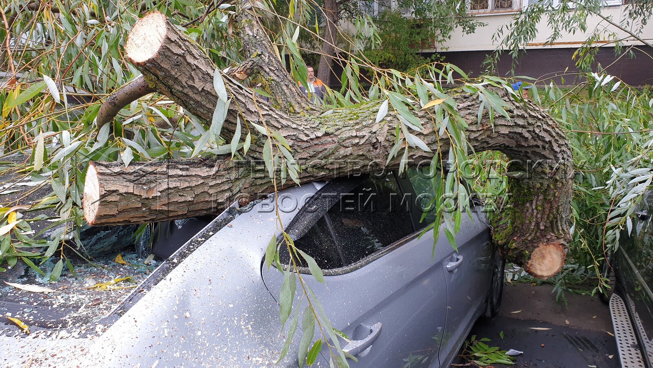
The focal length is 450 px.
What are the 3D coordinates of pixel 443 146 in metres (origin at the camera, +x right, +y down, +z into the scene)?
(0.61, -0.20, 2.34)

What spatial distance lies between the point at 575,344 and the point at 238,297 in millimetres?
3014

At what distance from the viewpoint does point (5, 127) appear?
2.81 meters

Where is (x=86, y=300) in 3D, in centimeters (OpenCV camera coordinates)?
(-89, 43, 167)

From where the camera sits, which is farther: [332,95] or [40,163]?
[332,95]

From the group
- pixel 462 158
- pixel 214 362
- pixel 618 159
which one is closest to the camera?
pixel 214 362

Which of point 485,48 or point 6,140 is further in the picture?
point 485,48

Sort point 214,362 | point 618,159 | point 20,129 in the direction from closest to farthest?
point 214,362 → point 20,129 → point 618,159

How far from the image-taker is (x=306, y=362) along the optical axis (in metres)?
1.51

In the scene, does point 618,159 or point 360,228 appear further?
point 618,159

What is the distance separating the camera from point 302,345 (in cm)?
147

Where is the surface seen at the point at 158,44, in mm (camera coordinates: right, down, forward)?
(-628, -523, 1684)

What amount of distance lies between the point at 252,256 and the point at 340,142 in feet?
2.60

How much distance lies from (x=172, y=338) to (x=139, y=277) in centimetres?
79

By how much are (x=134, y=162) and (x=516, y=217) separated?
103 inches

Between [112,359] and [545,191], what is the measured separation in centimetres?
281

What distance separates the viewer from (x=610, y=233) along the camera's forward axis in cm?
317

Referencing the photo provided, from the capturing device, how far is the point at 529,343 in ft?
11.3

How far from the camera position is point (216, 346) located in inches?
54.6

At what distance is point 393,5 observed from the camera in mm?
13828

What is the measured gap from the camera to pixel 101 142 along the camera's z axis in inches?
84.6

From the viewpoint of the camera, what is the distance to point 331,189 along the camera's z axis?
2.10 metres

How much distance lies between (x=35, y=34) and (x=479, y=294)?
3912 mm
